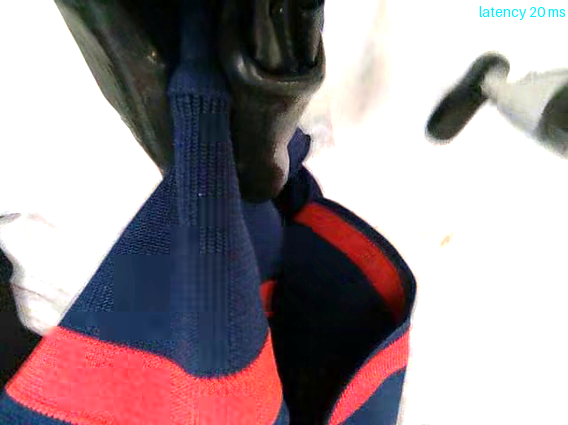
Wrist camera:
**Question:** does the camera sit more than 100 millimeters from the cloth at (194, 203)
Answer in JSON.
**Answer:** {"answer": false}

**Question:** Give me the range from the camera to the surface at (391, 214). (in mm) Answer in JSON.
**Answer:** {"answer_mm": 767}

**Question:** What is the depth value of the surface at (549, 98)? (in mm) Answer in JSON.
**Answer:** {"answer_mm": 374}

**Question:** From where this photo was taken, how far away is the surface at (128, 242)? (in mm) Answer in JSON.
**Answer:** {"answer_mm": 71}

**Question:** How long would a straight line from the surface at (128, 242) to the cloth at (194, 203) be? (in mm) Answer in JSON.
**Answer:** {"answer_mm": 22}

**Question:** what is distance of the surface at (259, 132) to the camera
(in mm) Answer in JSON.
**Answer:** {"answer_mm": 62}

